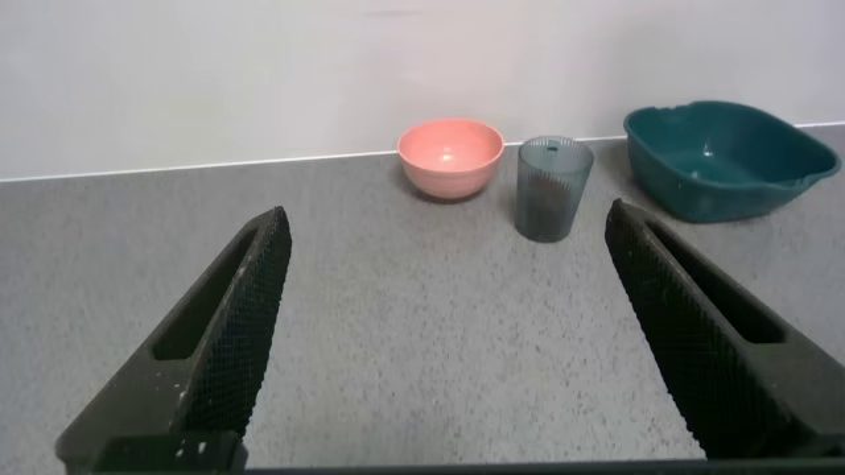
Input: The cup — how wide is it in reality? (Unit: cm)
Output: 7.4 centimetres
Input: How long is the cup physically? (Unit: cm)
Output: 13.4 centimetres
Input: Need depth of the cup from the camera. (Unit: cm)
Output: 47.8 centimetres
